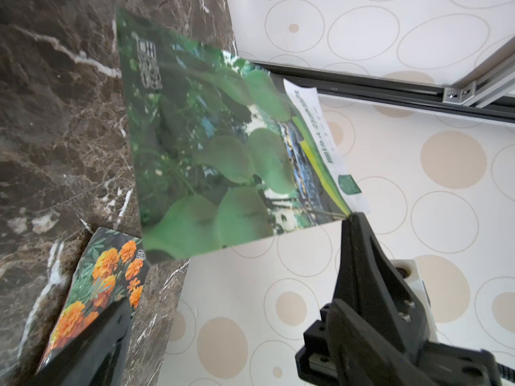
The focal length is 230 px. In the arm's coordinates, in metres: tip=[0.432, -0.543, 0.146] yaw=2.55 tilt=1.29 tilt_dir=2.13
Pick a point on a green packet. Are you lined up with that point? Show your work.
Green packet: at (213, 165)
Where the gripper would land, going straight down: (3, 229)
Gap right in the image ≈ 0.048 m
Gap up in the image ≈ 0.029 m
Image right, in the arm's axes = (cos(yaw), sin(yaw)) = (cos(2.55), sin(2.55)) = (-0.830, 0.558)
Image up, in the arm's axes = (-sin(yaw), cos(yaw)) = (-0.558, -0.830)
Move = gap right × image right + gap up × image up = 0.048 × (-0.830, 0.558) + 0.029 × (-0.558, -0.830) = (-0.056, 0.003) m
Target = tip + move = (0.432, -0.543) + (-0.056, 0.003) = (0.376, -0.540) m
Length of the move = √((-0.056)² + 0.003²) = 0.056 m
Lined up (within 0.02 m)? 0.056 ≥ 0.02, so no
